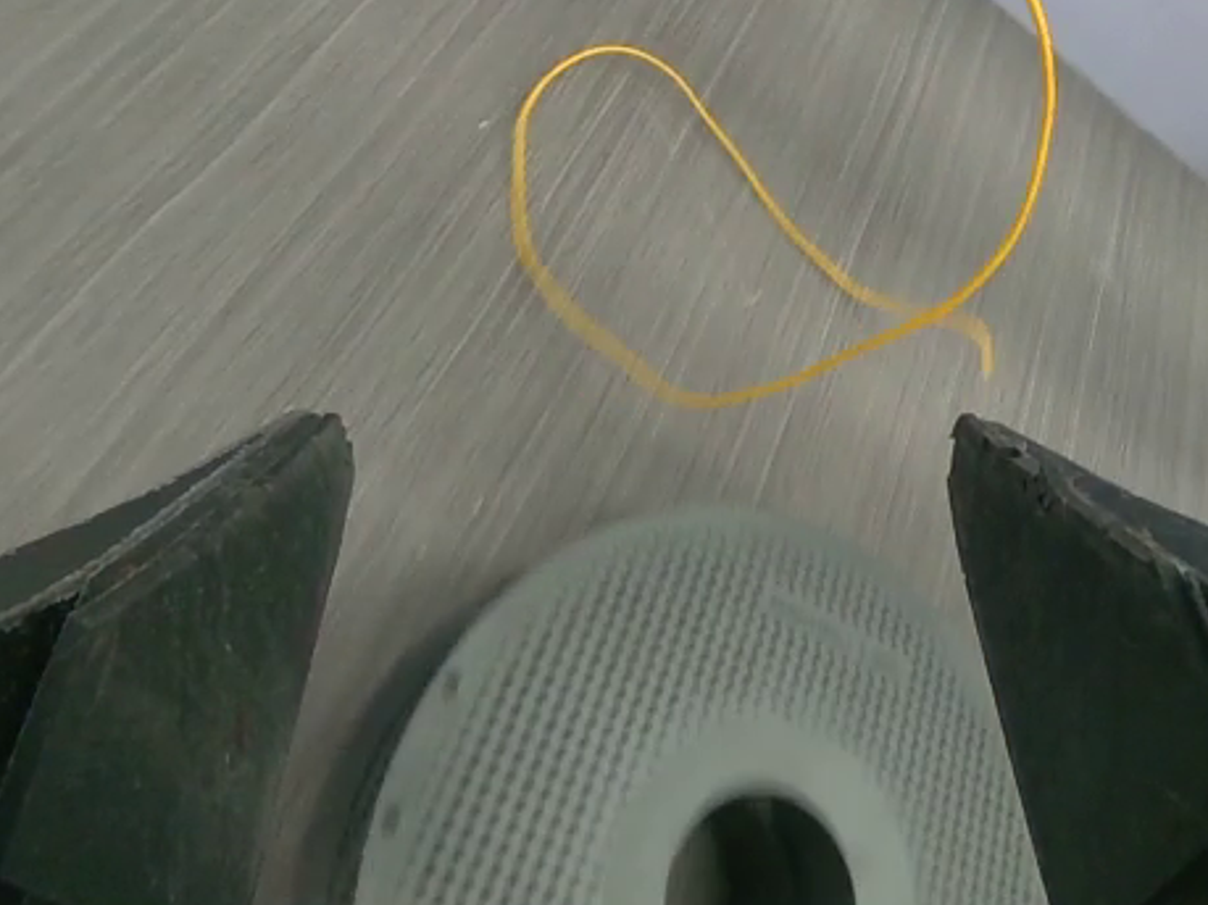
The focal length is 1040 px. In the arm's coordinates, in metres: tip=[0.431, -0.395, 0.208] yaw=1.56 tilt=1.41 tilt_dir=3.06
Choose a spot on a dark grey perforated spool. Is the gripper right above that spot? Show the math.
Dark grey perforated spool: pixel (696, 661)
Spot straight below the gripper: (383, 666)
Gap right in the picture ≈ 0.066 m
Gap up in the picture ≈ -0.004 m
Picture right, in the arm's axes = (cos(yaw), sin(yaw)) = (cos(1.56), sin(1.56)) = (0.011, 1.000)
Picture up, in the arm's axes = (-sin(yaw), cos(yaw)) = (-1.000, 0.011)
Move = gap right * picture right + gap up * picture up = 0.066 * (0.011, 1.000) + (-0.004) * (-1.000, 0.011) = (0.005, 0.066) m
Goal = tip + move = (0.431, -0.395) + (0.005, 0.066) = (0.436, -0.329) m
Length of the move = sqrt(0.005^2 + 0.066^2) = 0.066 m
Lined up (within 0.02 m)? 0.066 >= 0.02, so no
